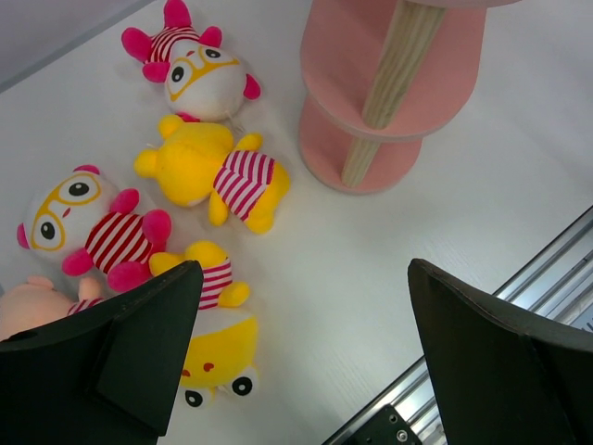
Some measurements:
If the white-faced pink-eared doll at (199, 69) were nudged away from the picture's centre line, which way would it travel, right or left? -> left
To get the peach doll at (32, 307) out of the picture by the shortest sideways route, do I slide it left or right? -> left
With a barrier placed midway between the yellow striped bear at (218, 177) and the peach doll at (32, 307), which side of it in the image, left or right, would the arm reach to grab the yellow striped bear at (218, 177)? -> right
